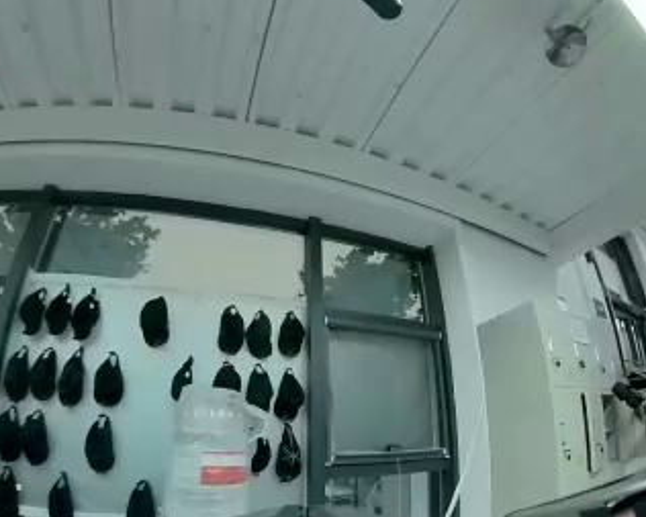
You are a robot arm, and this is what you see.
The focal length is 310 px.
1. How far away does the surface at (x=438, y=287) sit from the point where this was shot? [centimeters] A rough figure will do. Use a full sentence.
The depth of the surface at (x=438, y=287) is 220 cm.
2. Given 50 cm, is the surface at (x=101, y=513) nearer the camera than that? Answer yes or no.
no
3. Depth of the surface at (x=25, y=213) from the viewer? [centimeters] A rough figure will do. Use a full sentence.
The z-distance from the camera to the surface at (x=25, y=213) is 147 cm.
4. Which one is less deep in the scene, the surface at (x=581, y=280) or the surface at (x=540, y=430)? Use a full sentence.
Comparing the surface at (x=581, y=280) and the surface at (x=540, y=430), the smaller distance from the camera belongs to the surface at (x=540, y=430).
